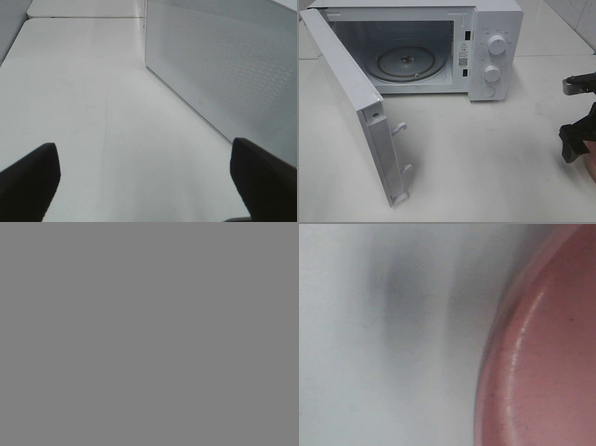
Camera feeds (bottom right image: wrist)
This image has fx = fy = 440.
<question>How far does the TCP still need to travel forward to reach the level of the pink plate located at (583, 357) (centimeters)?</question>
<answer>5.9 centimeters</answer>
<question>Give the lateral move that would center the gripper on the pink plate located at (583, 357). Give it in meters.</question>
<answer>0.056 meters to the right</answer>
